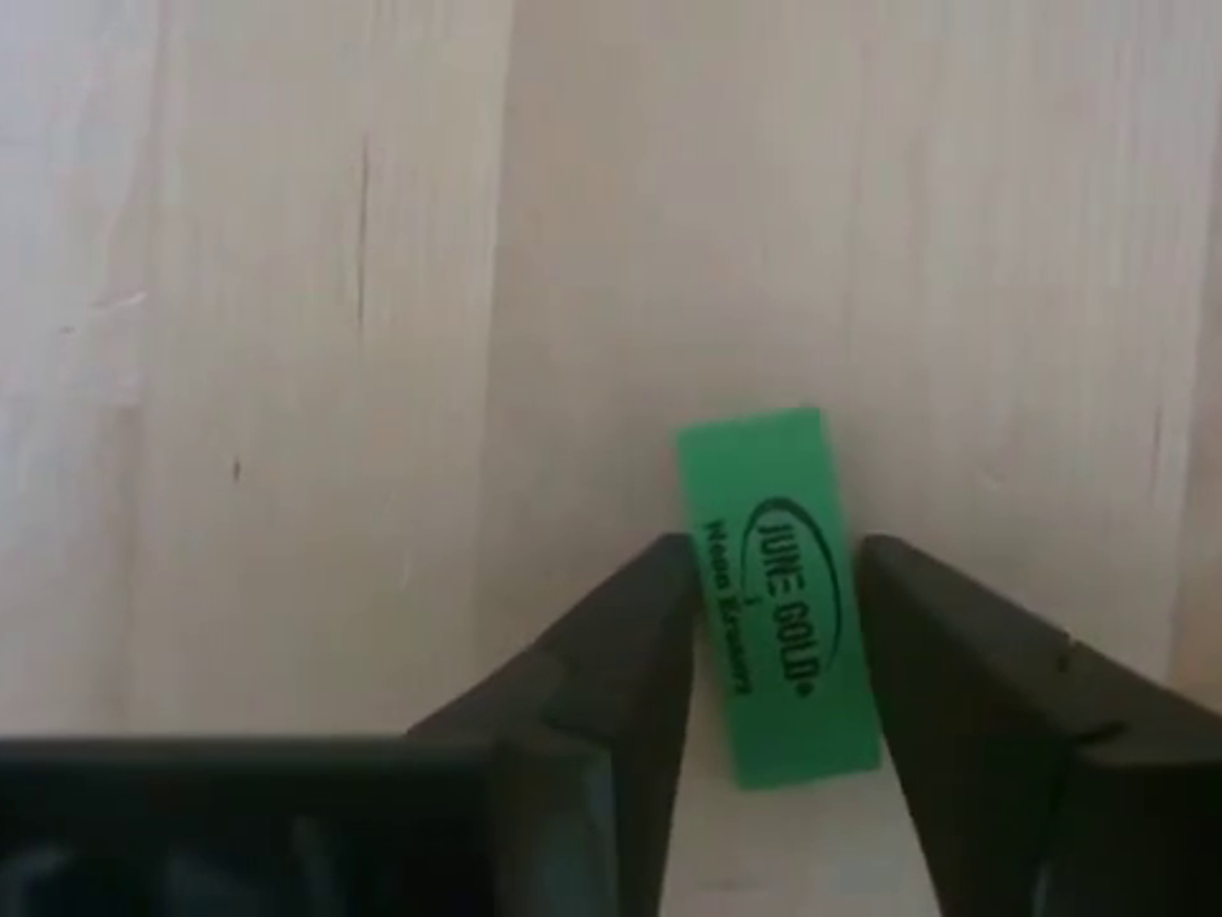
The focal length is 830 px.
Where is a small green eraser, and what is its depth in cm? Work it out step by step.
Position in the image: (772, 599)
Edges: (747, 417), (810, 781)
Size in pixels = √((810 − 747)² + (781 − 417)²) = 369 px
Physical size ≈ 4.2 cm
Distance = focal length × physical size / size in pixels = 830 × 4.2 / 369 = 9.4 cm
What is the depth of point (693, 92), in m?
0.095
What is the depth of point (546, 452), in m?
0.098
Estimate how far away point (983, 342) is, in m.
0.096
